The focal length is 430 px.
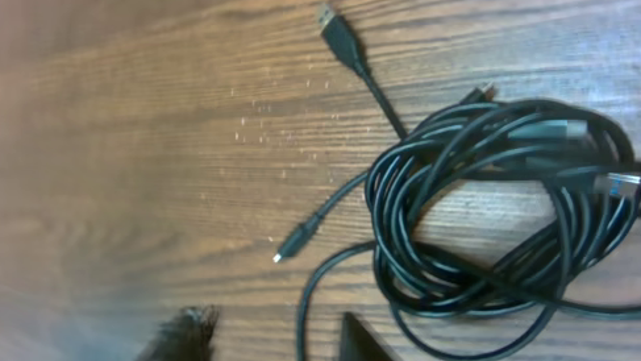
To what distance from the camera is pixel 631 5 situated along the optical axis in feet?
0.623

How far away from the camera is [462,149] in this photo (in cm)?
19.5

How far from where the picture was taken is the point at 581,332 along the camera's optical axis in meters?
0.198

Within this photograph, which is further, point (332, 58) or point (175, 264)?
point (175, 264)

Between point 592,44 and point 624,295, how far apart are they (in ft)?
0.354

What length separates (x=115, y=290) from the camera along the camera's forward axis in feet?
1.136

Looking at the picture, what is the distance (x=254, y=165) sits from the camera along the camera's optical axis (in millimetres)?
280

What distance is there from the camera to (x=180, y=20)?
1.023 feet

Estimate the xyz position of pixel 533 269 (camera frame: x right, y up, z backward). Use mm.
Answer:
(94, -39, -199)

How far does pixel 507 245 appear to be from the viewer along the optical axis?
0.211 meters

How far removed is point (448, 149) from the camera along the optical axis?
191 mm

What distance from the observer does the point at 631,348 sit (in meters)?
0.190

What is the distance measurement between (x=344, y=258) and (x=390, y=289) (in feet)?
0.113

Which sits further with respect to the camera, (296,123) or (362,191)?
(296,123)

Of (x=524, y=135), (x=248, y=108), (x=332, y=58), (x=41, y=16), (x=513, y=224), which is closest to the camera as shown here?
(x=524, y=135)

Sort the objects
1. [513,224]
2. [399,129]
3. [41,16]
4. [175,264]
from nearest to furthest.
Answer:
[513,224] < [399,129] < [175,264] < [41,16]

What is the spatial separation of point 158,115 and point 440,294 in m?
0.239

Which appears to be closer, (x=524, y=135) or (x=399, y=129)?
(x=524, y=135)

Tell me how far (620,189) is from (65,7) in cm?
45.1

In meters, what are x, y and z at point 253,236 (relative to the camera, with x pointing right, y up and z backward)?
(-0.045, -0.037, -0.279)

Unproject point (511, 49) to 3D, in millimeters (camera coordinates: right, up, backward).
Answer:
(90, 62, -210)

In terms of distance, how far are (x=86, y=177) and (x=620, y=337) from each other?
0.386 m

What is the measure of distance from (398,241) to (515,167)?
0.063 m
